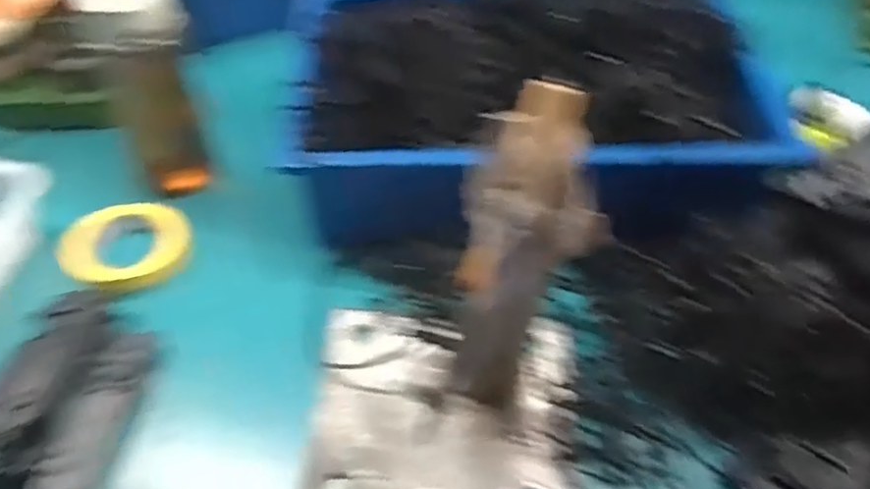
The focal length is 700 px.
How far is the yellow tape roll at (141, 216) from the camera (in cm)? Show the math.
Edge pixels: (56, 257), (192, 237)
Actual size ~ 13.0 cm
Size in the image = sqrt((192 - 56)**2 + (257 - 237)**2) = 137 px
Distance = focal length * actual size / size in the image = 700 * 13.0 / 137 = 66.4 cm
